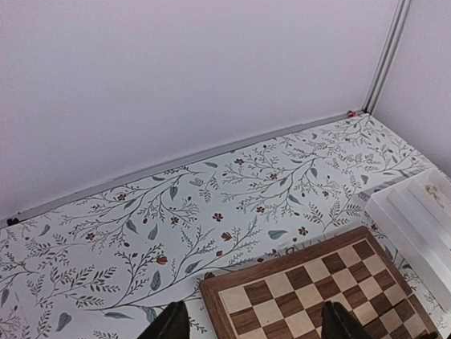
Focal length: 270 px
How far across, left or right, is the chessboard at 265,305 from the jaws, in mm? Roughly is fine.
Best guess: 13 mm right.

Along the direction of approach, how far does the chessboard at 265,305 lie ahead of the tips, in mm? Roughly is fine.
Approximately 156 mm.

